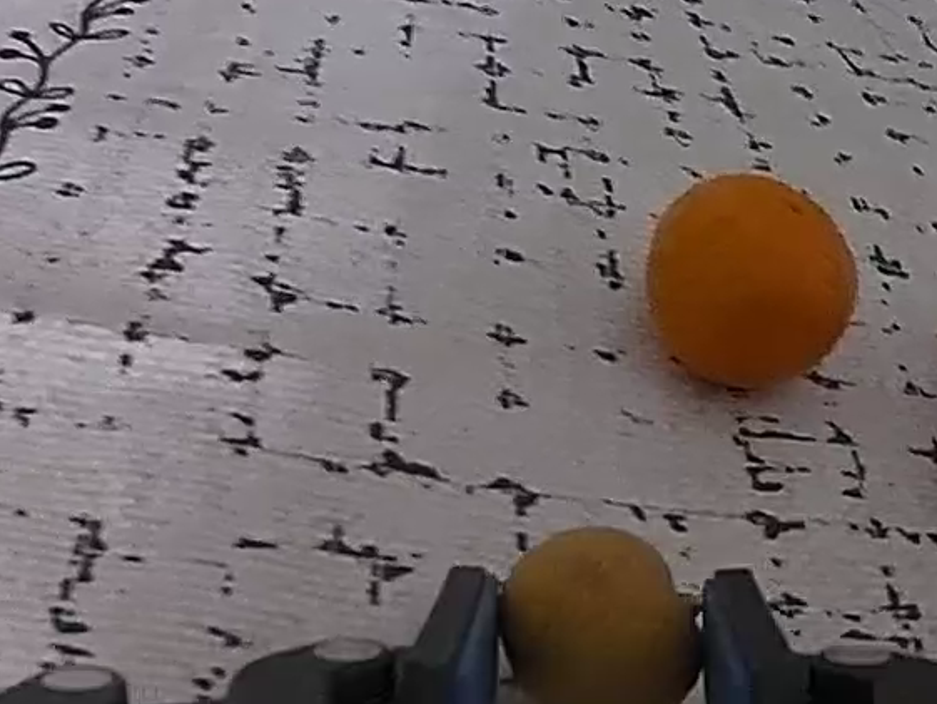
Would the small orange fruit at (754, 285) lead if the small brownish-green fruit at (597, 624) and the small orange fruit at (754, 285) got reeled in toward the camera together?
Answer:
no
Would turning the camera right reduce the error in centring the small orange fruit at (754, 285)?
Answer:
yes
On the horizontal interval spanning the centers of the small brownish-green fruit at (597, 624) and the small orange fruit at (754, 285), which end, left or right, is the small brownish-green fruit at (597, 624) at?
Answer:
left
